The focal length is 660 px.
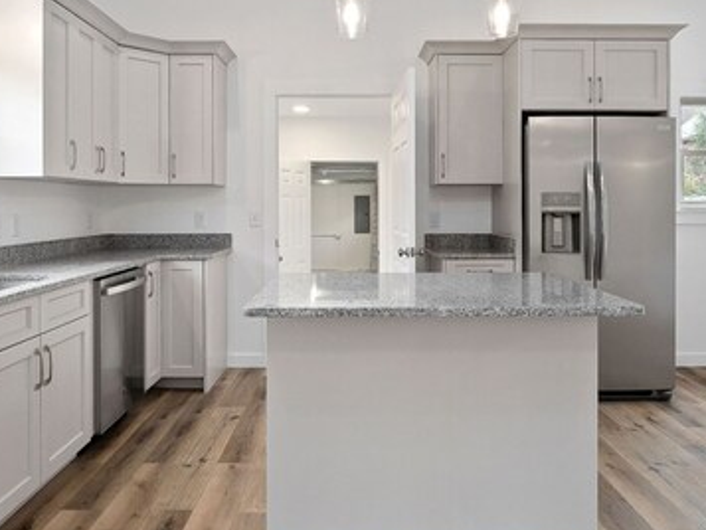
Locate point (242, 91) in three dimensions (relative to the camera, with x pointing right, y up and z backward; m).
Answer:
(-0.80, 1.26, -4.66)

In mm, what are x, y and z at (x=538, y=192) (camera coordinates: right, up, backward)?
(1143, 451, -4024)

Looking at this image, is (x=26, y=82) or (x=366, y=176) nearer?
(x=26, y=82)

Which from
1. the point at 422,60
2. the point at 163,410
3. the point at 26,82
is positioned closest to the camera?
the point at 26,82

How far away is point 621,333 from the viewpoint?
408 centimetres

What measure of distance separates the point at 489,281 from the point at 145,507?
1643 millimetres

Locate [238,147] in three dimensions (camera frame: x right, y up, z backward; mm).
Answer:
(-829, 859, -4698)

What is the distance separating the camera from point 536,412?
7.79 ft

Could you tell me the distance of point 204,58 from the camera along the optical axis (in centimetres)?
435

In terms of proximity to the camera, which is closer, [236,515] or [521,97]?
[236,515]

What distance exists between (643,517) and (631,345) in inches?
66.3

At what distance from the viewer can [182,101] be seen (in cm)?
438

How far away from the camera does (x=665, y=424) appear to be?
3.67 m

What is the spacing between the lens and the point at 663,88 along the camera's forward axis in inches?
158

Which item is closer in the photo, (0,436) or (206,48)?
(0,436)

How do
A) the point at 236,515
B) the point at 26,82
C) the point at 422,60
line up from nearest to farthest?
the point at 236,515
the point at 26,82
the point at 422,60

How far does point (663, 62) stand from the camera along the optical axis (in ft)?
13.2

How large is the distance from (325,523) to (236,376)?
2346 millimetres

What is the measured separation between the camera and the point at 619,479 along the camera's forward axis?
9.66 feet

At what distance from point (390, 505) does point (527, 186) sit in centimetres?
231

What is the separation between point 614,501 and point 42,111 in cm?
309

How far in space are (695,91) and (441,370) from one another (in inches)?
139

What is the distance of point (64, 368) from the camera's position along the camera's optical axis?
2.86 meters
